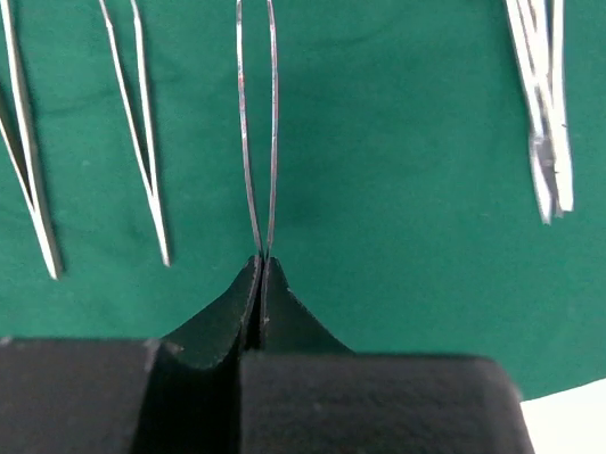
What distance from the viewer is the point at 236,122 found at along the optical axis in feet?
0.635

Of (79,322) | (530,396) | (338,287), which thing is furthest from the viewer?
(530,396)

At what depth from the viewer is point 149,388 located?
36 millimetres

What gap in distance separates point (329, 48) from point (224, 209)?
86 millimetres

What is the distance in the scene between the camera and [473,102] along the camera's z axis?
219mm

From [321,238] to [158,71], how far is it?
106 millimetres

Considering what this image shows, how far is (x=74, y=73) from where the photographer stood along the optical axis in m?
0.172

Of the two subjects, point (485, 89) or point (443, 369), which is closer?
point (443, 369)

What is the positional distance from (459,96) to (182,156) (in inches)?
5.29

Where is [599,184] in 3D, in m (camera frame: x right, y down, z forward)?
(0.165, -0.024, 0.253)

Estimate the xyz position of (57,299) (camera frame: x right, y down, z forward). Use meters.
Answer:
(-0.111, 0.033, 0.197)

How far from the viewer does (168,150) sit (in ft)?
0.624

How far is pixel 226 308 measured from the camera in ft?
0.317

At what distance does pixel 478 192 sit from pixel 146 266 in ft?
0.560

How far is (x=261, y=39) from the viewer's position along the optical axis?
0.186m

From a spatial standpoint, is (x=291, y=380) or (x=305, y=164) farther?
(x=305, y=164)

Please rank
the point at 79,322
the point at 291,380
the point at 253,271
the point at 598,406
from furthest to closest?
the point at 598,406
the point at 79,322
the point at 253,271
the point at 291,380

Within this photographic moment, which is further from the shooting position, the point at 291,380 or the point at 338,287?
the point at 338,287

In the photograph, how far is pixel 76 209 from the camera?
188 mm

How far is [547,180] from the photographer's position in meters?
0.242

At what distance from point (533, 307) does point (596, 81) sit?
12.9 cm

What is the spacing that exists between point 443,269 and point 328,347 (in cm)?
18.0

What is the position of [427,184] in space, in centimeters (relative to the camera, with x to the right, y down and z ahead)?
(6.2, -2.1, 22.6)
